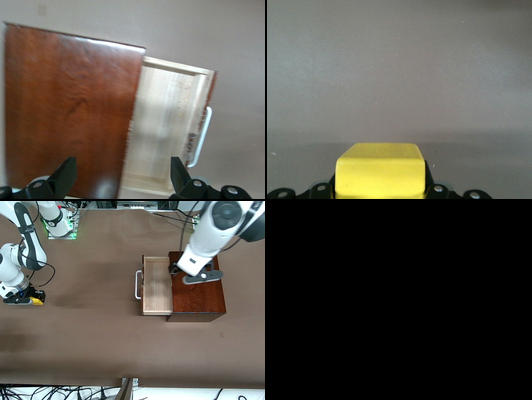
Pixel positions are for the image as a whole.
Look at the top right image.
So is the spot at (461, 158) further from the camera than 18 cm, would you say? Yep
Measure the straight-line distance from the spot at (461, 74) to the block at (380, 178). Around 17.8 cm.
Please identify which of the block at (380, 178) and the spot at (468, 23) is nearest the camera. That would be the block at (380, 178).
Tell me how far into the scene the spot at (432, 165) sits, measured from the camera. Somewhere near 24.5 cm.
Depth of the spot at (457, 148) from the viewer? The depth is 24.5 cm.
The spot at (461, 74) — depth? Its depth is about 24.5 cm.
